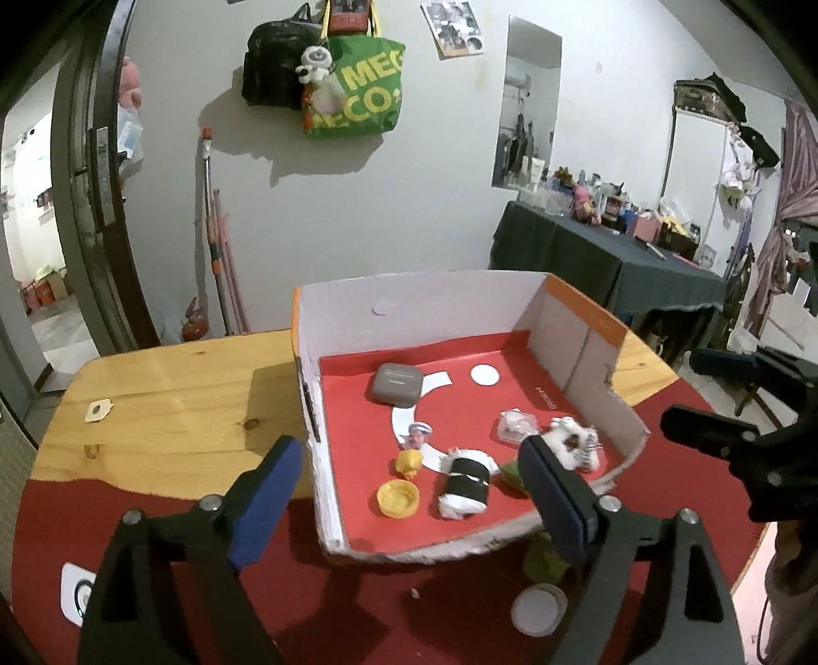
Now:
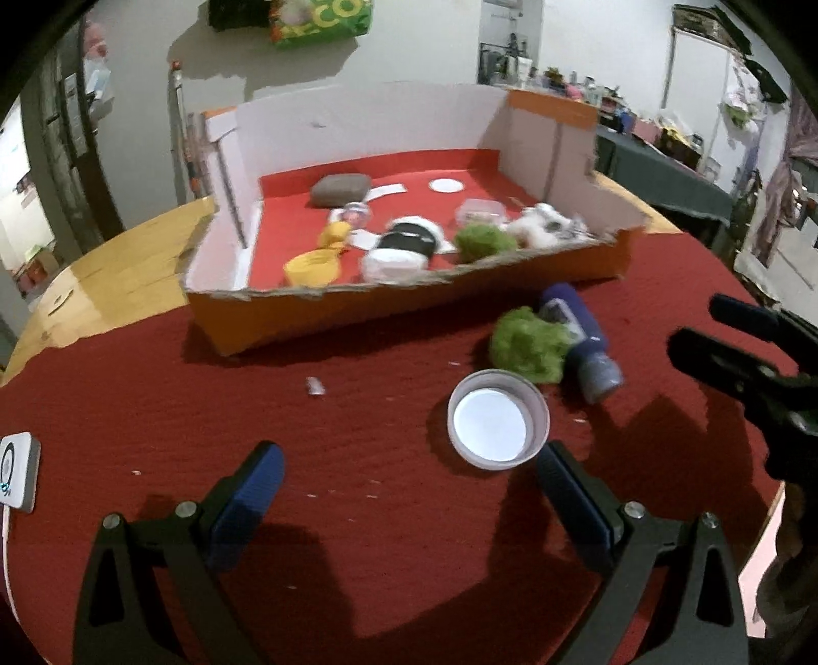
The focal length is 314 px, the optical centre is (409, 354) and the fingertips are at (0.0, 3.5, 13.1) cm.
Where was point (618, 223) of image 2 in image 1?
[624, 435]
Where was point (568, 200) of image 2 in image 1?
[586, 403]
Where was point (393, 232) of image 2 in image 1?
[460, 473]
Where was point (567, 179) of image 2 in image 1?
[588, 382]
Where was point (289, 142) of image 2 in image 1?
[349, 328]
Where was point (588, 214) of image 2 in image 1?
[601, 423]
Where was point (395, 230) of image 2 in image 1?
[461, 471]
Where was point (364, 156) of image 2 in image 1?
[415, 344]
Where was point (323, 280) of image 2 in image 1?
[410, 513]
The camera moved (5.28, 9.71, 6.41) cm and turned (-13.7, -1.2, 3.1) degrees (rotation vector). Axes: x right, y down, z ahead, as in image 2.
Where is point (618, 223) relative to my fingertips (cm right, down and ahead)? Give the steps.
In image 1: (624, 435)
Lens distortion: too large to triangulate
Depth: about 17.6 cm
Right of the camera: about 15.1 cm
Down from the camera: about -9.5 cm
From the fingertips = (right, down, depth) - fingertips = (15.1, -9.5, 17.6) - (0.0, 3.5, 13.1) = (15.1, -13.0, 4.5) cm
Would closing now pinch that exact spot? no
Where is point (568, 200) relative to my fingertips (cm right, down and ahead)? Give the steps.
In image 1: (586, 403)
Lens distortion: too large to triangulate
Depth: about 21.9 cm
Right of the camera: about 13.5 cm
Down from the camera: about -13.1 cm
From the fingertips = (right, down, depth) - fingertips = (13.5, -13.1, 21.9) - (0.0, 3.5, 13.1) = (13.5, -16.6, 8.8) cm
Would closing now pinch that exact spot? no
